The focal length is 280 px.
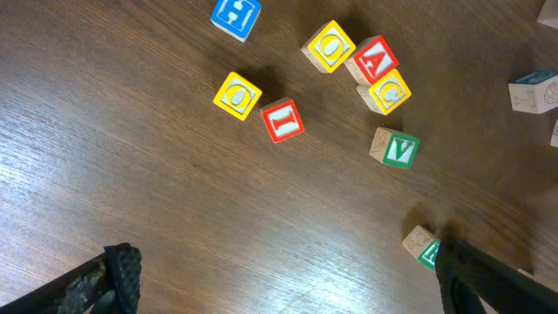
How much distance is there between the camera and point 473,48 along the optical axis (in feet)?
0.901

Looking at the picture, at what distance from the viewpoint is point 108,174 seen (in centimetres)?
27.3

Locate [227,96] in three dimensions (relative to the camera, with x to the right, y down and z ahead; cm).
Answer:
(-4.3, -5.1, 23.5)

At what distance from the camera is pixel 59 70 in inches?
9.58

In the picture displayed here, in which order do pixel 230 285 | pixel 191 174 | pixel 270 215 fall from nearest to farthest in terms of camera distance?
pixel 191 174, pixel 270 215, pixel 230 285

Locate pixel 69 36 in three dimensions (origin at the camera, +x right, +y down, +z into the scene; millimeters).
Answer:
(-178, -103, 237)

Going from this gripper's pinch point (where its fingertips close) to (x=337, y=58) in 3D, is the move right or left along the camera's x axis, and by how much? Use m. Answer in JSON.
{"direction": "right", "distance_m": 0.049}

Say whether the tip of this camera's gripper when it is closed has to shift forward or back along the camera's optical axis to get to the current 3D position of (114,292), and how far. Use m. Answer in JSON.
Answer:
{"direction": "back", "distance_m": 0.019}

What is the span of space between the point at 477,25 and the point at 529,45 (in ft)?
0.204

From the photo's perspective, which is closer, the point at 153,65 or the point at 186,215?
the point at 153,65

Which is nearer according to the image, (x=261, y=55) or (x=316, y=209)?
(x=261, y=55)

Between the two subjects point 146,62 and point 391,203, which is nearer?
point 146,62

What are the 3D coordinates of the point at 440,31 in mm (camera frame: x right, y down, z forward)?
(153, -120, 267)

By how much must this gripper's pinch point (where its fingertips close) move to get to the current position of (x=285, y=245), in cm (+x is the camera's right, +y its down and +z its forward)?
(0.8, 6.5, 22.2)

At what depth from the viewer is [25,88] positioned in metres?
0.245

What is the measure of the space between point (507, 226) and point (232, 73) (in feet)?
1.207

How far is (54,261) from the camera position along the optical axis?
0.293 metres

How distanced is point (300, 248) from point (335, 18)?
0.238 m

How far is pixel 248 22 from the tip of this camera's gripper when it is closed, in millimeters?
188

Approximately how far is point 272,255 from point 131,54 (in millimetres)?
245

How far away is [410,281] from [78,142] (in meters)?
0.399

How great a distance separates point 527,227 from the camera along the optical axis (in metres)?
0.344

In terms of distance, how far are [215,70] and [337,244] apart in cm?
22.8

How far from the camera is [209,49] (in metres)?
0.251

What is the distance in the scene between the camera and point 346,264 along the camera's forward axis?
0.333 meters

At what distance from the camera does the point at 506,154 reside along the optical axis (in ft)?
1.025

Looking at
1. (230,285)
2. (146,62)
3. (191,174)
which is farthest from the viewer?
(230,285)
